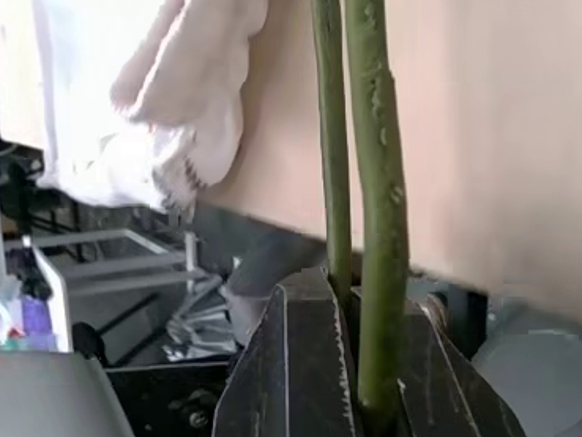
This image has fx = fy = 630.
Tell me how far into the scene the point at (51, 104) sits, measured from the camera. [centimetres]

Somewhere near 34.3 cm.

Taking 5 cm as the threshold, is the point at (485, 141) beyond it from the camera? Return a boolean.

True

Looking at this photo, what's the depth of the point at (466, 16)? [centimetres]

Its depth is about 12.2 cm.

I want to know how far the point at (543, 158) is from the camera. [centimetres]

The point at (543, 158) sits about 10.9 cm away.

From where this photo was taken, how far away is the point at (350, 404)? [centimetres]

That's 6.1 cm.

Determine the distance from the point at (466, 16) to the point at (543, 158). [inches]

About 1.3 in.

